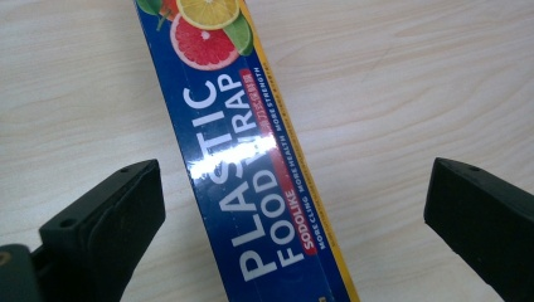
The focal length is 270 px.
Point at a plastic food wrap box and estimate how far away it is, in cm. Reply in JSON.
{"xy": [252, 170], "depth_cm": 11.3}
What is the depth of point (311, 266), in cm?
10.9
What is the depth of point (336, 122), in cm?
18.5
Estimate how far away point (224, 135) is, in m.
0.114
